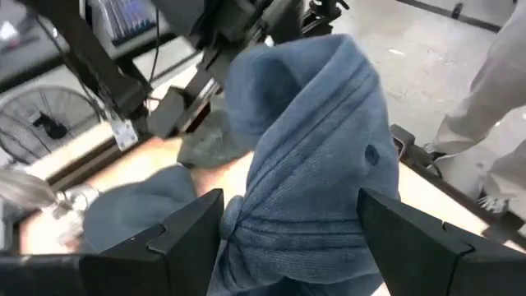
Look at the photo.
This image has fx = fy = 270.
The blue cloth located at 304,97 appears at a camera distance of 4 in.
For the jaws to point directly at the blue cloth located at 304,97, the camera frame direction is up.
